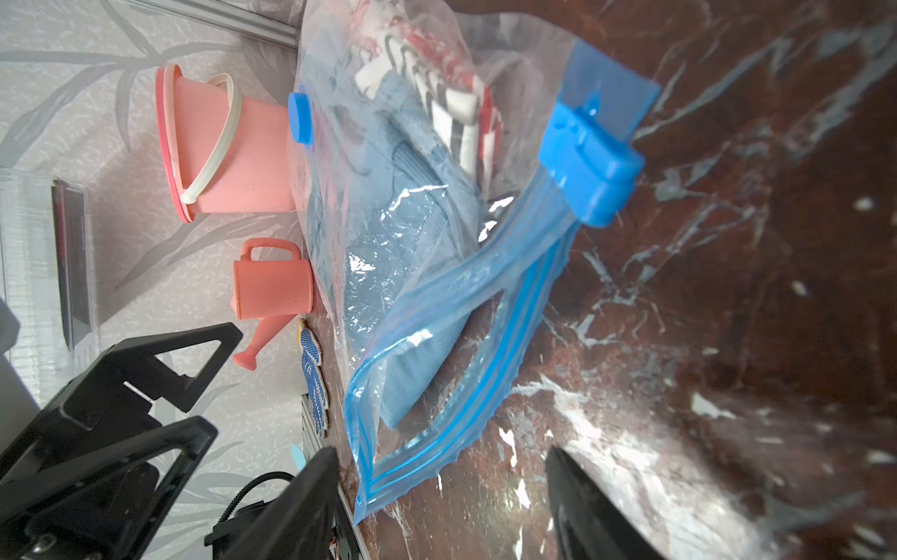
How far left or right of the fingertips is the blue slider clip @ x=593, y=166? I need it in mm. 30 mm right
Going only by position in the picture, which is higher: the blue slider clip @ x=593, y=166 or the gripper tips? the blue slider clip @ x=593, y=166
